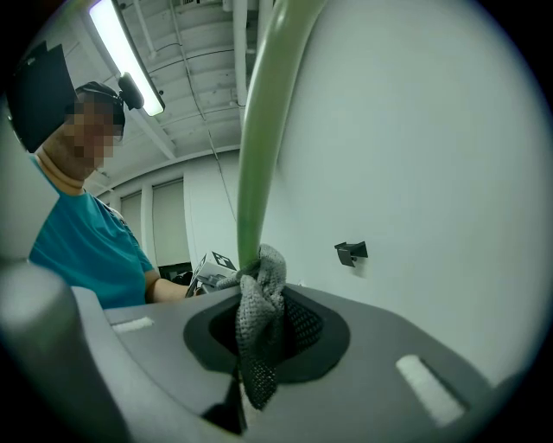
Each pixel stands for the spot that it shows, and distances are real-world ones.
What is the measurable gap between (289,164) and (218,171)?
3.718ft

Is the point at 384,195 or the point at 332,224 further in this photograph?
the point at 332,224

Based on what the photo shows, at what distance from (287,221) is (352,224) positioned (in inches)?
43.78

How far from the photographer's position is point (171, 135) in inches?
54.29

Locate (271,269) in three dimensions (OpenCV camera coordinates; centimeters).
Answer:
(-0.2, 3.9, 9.5)

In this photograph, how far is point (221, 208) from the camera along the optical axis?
177.0cm

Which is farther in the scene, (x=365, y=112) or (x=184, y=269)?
(x=184, y=269)

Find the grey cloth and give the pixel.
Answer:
[257,324]

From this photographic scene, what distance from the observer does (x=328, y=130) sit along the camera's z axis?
72.2 centimetres

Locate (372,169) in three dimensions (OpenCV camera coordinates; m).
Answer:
(0.466, -0.234, 0.508)

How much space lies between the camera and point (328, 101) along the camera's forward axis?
24.42 inches

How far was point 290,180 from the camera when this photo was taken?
1.62 m

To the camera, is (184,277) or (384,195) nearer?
(384,195)

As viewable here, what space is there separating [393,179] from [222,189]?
192.2cm

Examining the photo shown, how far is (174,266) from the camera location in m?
1.79

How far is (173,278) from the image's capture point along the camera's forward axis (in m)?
1.76

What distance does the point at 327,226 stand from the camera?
3.297ft

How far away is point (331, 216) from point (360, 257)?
0.36m
